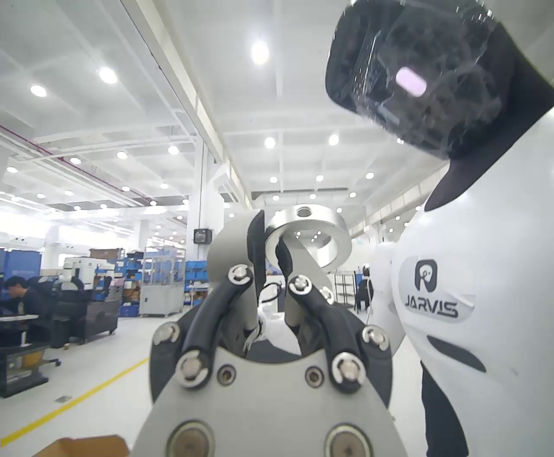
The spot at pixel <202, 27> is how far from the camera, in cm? Looks like 331.7 centimetres.
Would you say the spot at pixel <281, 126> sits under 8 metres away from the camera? Yes
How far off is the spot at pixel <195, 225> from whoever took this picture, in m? I'd say 6.084 metres.
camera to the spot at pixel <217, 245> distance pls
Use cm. The camera is 10.1 centimetres from the spot at pixel <217, 245>.
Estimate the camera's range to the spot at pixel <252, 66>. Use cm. Roughly 390.8 centimetres from the viewpoint.
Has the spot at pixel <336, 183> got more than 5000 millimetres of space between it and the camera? Yes
